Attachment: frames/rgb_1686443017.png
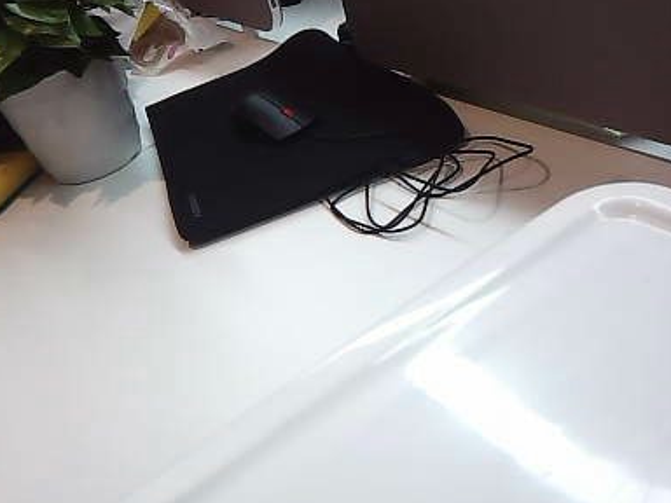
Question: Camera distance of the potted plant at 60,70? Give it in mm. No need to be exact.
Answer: 806 millimetres

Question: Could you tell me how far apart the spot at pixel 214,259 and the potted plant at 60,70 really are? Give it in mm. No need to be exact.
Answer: 275 millimetres

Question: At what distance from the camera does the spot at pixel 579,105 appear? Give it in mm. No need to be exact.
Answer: 691 millimetres

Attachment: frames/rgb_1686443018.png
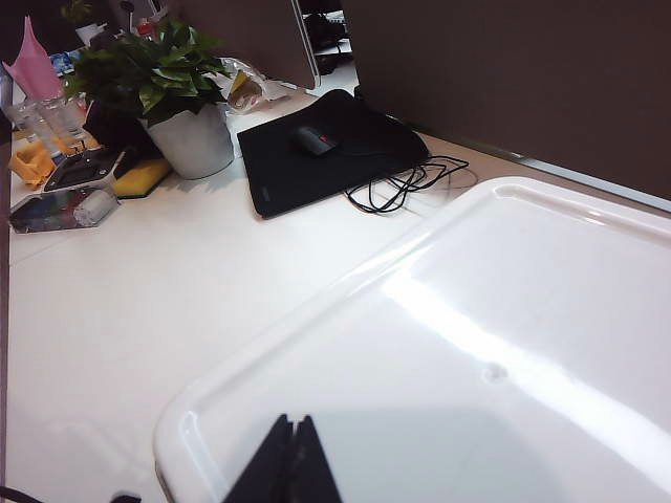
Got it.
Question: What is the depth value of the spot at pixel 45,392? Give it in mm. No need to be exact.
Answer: 546 millimetres

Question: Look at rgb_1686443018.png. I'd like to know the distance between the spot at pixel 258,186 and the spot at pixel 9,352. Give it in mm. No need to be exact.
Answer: 412 millimetres

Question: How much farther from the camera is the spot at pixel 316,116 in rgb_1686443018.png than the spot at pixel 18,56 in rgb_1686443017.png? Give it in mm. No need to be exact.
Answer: 153 millimetres

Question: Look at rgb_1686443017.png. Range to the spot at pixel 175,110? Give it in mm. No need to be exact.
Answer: 963 millimetres

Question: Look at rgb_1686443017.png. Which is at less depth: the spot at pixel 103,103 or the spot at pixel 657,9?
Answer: the spot at pixel 657,9

